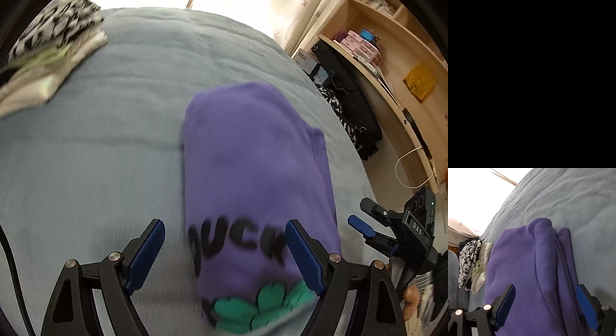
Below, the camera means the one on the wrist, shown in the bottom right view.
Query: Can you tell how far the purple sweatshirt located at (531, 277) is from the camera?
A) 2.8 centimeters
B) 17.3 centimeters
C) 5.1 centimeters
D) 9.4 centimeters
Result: B
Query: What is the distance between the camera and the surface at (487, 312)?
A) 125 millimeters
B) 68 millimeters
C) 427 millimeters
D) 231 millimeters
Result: B
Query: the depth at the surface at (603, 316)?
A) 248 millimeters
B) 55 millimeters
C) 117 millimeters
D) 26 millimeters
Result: B
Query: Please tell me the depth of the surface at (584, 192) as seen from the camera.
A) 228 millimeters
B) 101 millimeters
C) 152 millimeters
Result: A
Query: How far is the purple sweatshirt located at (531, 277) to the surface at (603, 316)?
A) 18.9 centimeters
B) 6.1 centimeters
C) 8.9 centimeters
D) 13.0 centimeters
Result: D
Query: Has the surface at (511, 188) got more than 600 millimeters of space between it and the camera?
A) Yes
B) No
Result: A
